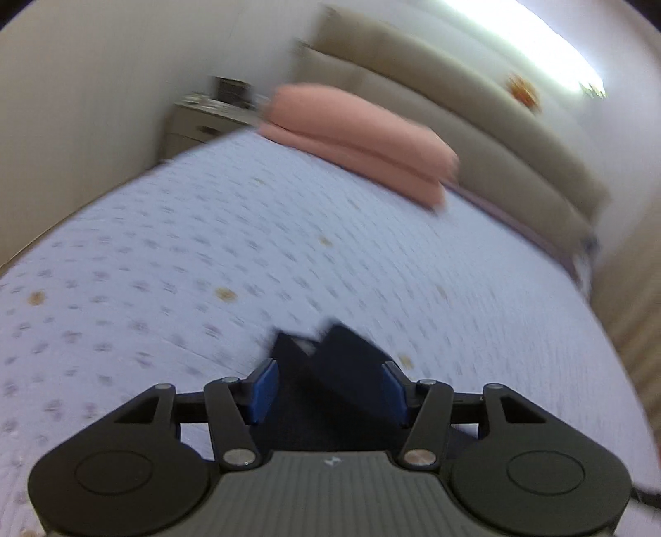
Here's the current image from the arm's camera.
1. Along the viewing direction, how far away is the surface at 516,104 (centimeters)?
113.9
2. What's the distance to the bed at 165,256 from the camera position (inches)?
12.8
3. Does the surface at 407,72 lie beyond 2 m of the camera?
no
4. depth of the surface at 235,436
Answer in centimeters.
6.7
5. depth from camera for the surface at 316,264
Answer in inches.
17.3
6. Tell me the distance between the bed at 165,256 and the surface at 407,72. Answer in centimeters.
137.4
